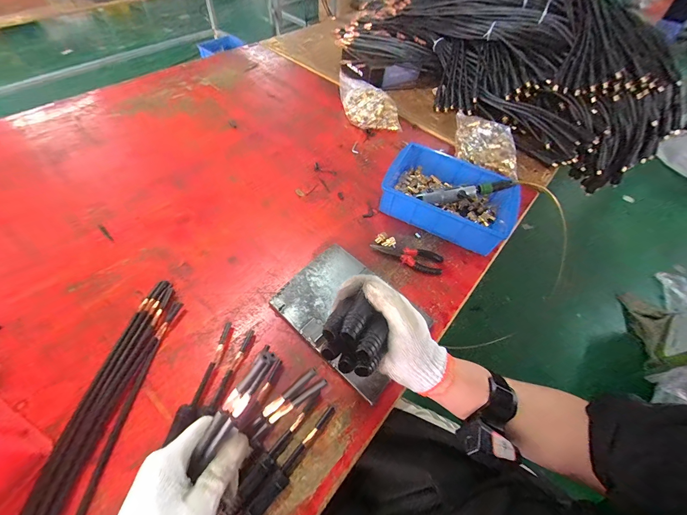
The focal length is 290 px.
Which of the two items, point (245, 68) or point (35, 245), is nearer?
point (35, 245)

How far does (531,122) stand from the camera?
91.2 centimetres

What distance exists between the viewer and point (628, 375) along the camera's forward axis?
1.35m

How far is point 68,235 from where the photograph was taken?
587mm

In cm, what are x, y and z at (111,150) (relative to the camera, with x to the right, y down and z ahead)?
(-60.7, -27.9, 75.6)

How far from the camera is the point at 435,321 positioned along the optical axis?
1.854ft

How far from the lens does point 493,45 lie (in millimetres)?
949

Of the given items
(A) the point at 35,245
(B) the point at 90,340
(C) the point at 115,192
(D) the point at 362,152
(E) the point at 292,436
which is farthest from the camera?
(D) the point at 362,152

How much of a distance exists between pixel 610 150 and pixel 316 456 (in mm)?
1147

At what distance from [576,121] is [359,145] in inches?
26.29

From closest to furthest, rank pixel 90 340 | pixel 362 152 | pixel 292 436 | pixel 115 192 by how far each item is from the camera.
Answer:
pixel 292 436
pixel 90 340
pixel 115 192
pixel 362 152

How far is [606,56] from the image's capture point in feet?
2.70

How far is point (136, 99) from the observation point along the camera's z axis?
897 mm

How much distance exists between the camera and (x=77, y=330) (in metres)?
0.49

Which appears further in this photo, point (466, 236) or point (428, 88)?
point (428, 88)

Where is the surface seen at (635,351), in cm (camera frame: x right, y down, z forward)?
(136.8, 44.0, 135.5)

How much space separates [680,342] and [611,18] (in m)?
1.38

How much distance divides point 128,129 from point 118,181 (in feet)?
0.72

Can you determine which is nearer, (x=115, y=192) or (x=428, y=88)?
(x=115, y=192)

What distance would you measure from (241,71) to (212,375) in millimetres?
1032

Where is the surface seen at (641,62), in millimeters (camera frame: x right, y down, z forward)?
(803, -526, 782)

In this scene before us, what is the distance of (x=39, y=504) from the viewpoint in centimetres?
36.5

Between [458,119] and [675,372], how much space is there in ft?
4.29
